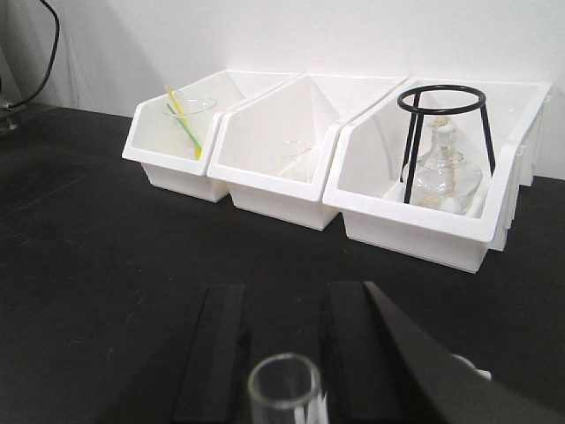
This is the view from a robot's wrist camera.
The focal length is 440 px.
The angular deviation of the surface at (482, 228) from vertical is 40°.
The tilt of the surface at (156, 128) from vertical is 16°.
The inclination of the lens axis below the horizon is 31°.
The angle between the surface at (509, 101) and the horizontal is 68°.
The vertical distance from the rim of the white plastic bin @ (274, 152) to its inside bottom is 10.4 centimetres.
